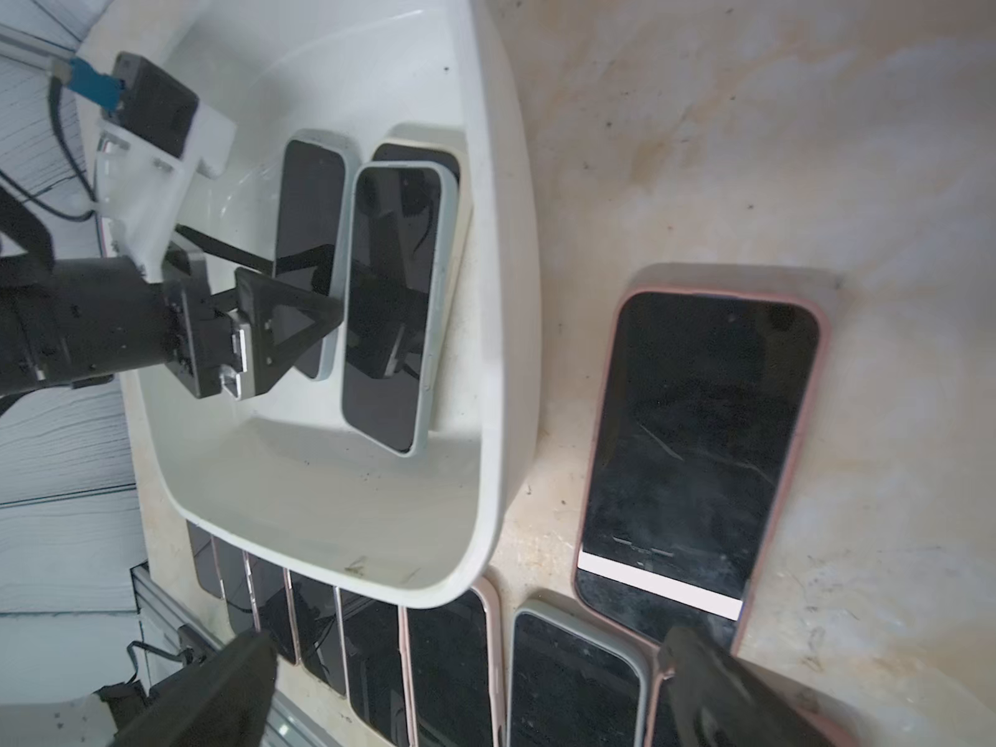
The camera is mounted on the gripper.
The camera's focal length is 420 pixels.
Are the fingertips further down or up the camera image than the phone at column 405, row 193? Down
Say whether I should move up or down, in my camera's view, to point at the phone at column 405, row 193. Up
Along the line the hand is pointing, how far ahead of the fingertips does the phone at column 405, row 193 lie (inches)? 7.0 inches
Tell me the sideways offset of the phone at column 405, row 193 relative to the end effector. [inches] 1.5 inches to the left
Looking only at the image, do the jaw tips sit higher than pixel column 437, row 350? No
